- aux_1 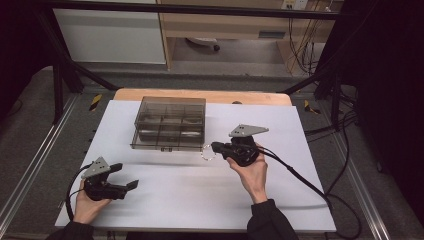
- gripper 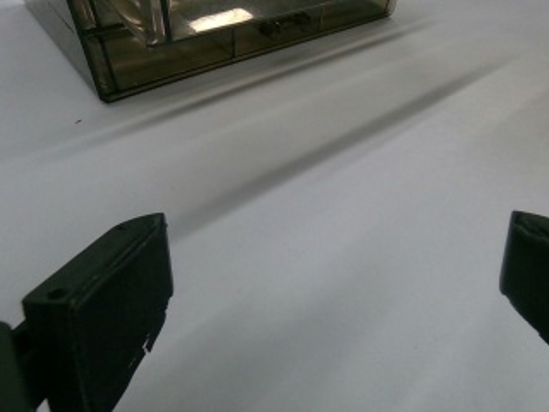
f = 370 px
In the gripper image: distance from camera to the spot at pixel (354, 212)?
167 millimetres.
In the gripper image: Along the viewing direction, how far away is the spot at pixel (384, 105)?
222 millimetres.
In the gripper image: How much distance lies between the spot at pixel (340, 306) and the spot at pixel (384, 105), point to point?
136 millimetres.
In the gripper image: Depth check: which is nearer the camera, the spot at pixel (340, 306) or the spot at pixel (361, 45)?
The spot at pixel (340, 306).
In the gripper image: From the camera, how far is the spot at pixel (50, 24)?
222 millimetres.
